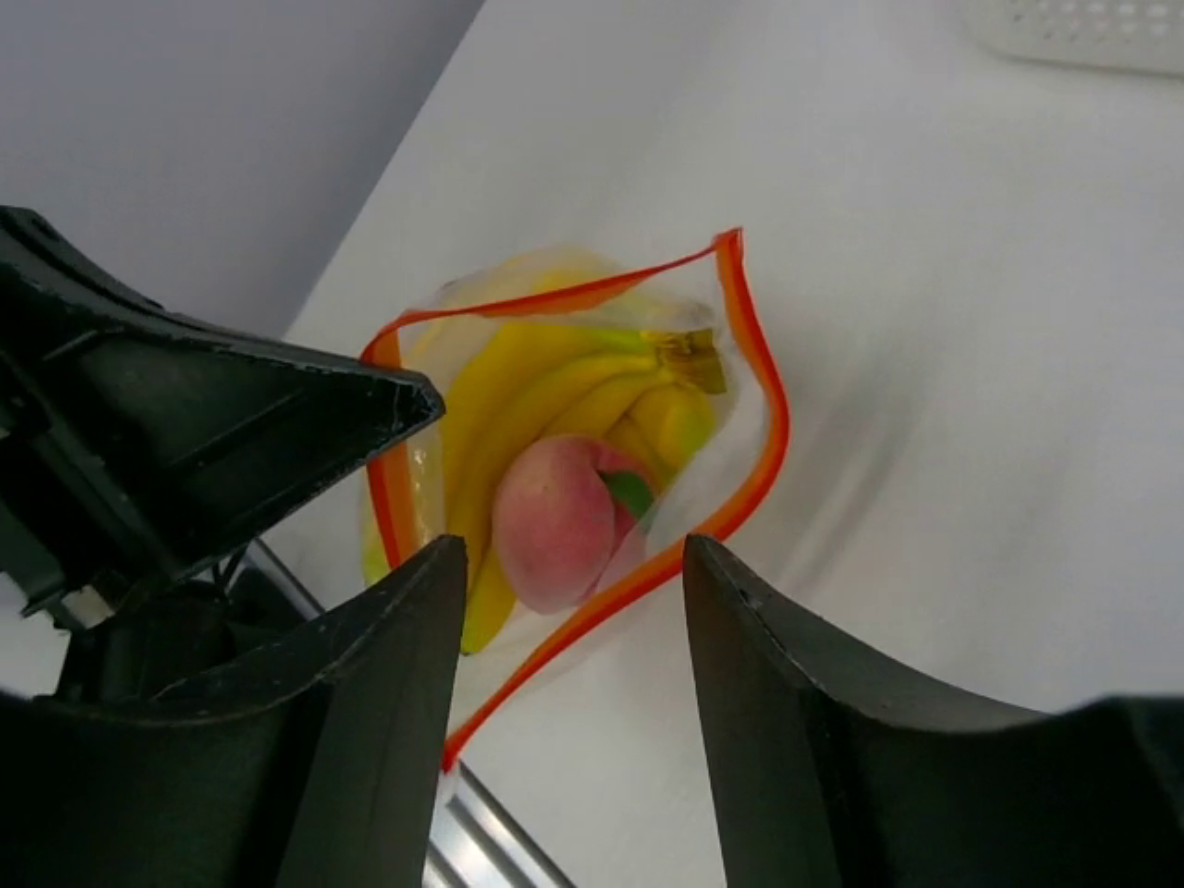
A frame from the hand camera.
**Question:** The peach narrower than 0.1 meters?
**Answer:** Yes.

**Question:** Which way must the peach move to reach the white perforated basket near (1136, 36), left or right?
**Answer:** Right.

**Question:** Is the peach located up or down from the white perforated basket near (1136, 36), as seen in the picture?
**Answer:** Down.

